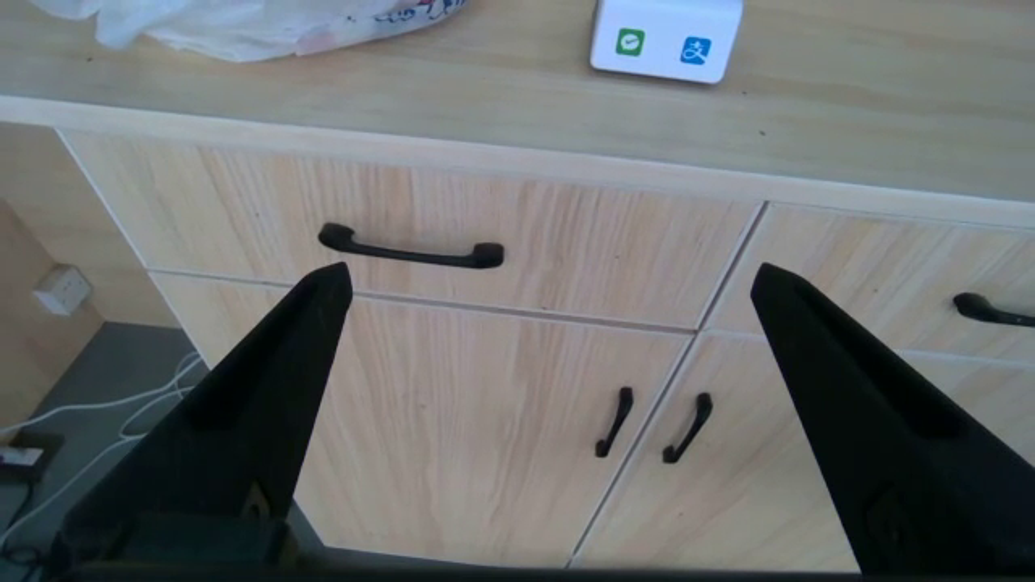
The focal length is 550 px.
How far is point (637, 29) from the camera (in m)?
0.362
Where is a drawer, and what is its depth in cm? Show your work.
Location: (620, 253)
Edge pixels: (105, 199), (724, 266)
Apparent size = sqrt((724 - 105)^2 + (266 - 199)^2) = 623 px
True size: about 42.7 cm
Depth = focal length * true size / apparent size = 550 * 42.7 / 623 = 37.7 cm
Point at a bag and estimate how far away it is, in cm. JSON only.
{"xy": [243, 31], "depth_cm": 33.6}
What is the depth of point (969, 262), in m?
0.350
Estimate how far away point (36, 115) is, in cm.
32.8
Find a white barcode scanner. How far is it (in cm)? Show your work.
Location: (667, 39)
Edge pixels: (596, 25), (732, 42)
Apparent size = sqrt((732 - 596)^2 + (42 - 25)^2) = 137 px
True size: about 9.2 cm
Depth = focal length * true size / apparent size = 550 * 9.2 / 137 = 36.9 cm
